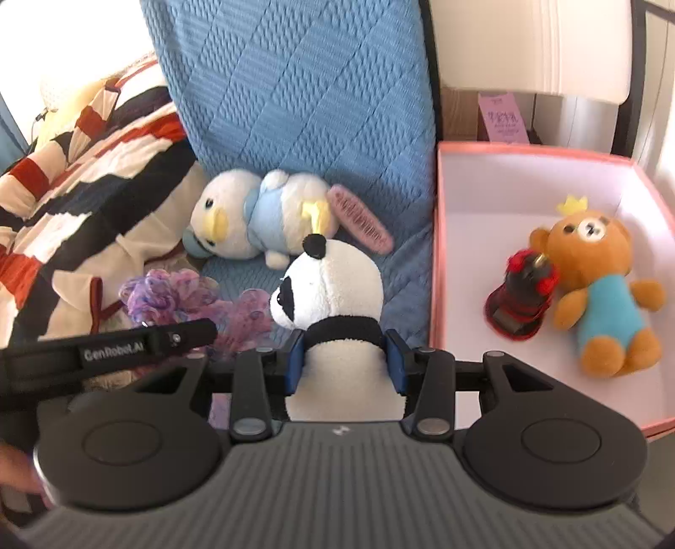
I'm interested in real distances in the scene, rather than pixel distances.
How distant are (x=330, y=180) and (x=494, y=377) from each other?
364 millimetres

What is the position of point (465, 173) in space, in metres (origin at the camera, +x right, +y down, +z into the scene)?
(0.154, -0.120, 0.364)

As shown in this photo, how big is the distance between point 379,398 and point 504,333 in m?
0.252

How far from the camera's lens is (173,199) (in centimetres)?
42.8

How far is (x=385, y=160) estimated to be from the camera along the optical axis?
36.9 cm

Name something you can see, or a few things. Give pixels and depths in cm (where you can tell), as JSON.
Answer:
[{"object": "small plush panda", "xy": [333, 291], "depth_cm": 13.1}, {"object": "pink box", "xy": [439, 262]}, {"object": "pink comb", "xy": [361, 220], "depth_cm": 39.8}, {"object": "duck", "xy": [262, 215], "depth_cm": 38.8}, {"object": "brown teddy bear", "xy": [598, 287], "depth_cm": 23.8}, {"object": "blue quilted sofa seat", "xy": [401, 270], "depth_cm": 42.7}]

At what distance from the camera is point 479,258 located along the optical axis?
39.0cm

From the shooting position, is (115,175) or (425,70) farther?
(115,175)

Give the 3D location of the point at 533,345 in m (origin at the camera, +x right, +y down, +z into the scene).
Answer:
(0.209, 0.086, 0.292)

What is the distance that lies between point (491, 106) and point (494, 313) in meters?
0.932

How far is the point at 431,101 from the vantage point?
1.053 feet

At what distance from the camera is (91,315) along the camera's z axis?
296mm

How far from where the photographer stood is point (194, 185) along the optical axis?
1.487 feet

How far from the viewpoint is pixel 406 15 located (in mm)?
238

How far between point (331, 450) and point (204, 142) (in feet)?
1.451

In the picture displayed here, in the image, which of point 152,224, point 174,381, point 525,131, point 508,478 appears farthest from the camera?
point 525,131

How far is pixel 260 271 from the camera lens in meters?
0.417
